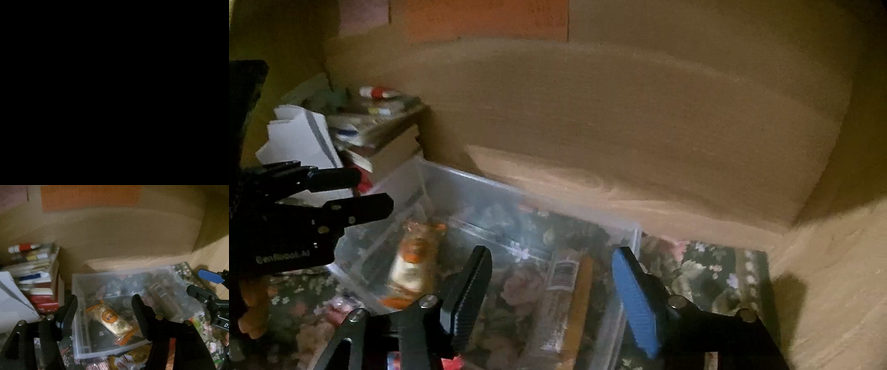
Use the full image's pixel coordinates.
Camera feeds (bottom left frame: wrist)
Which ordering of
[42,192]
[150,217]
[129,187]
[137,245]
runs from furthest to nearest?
[137,245]
[150,217]
[129,187]
[42,192]

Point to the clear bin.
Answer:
[78,330]

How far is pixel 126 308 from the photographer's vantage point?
0.828 feet

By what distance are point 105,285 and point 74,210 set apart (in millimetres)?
194

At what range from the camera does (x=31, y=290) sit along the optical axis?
13.0 cm

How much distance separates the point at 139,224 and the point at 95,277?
0.534ft

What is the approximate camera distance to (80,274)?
0.259m

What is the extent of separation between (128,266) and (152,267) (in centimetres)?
8.7

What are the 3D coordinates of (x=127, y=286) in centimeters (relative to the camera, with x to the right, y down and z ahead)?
(3.7, 2.4, 29.3)

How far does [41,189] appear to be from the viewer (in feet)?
0.324

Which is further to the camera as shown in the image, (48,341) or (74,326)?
(74,326)

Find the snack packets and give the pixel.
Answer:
(125, 364)

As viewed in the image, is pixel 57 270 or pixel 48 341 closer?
pixel 48 341

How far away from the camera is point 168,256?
0.304 metres

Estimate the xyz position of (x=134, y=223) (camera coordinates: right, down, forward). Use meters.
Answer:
(0.044, -0.113, 0.202)

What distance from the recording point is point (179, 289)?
30.4 cm

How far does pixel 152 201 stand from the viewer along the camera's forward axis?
0.172 metres

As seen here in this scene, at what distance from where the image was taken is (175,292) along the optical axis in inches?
11.55

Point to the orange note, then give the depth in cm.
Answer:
(90,195), 13.9 cm

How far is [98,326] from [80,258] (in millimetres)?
158
